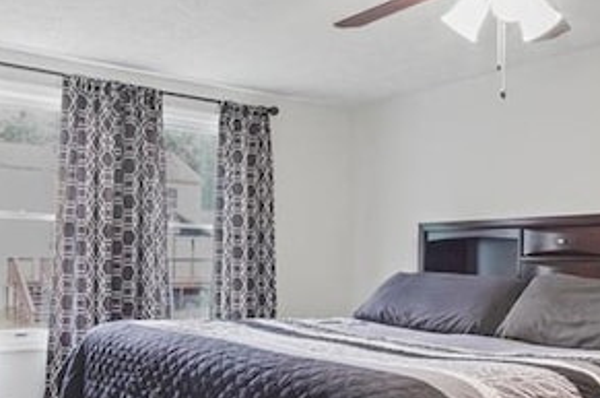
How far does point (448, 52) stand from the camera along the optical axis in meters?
3.85

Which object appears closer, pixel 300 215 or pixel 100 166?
pixel 100 166

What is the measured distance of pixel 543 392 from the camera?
1.72 meters

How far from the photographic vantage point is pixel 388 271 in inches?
191

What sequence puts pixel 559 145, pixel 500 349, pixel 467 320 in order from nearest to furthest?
pixel 500 349
pixel 467 320
pixel 559 145

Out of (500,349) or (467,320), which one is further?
(467,320)

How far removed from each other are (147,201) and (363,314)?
1.50 m

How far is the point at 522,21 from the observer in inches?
87.3

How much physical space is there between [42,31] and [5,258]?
129 cm

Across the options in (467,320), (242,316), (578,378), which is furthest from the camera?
(242,316)

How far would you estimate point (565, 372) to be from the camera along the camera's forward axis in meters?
1.88

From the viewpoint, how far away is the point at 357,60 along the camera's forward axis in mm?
4029

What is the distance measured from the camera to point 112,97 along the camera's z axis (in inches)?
163

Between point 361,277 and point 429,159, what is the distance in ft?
3.47

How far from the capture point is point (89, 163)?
4.02 metres

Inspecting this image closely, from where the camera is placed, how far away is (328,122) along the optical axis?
5.18 metres

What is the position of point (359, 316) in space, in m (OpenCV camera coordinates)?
(0.34, 0.67, 3.78)

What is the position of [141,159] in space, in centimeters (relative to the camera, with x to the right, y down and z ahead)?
(-96, -23, 420)

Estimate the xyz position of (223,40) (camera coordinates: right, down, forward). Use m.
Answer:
(-0.39, -0.82, 3.68)

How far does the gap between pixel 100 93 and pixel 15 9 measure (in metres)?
0.86

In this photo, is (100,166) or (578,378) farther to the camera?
(100,166)

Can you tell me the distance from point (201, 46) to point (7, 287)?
1.77 m

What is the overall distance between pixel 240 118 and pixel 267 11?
1.45 m
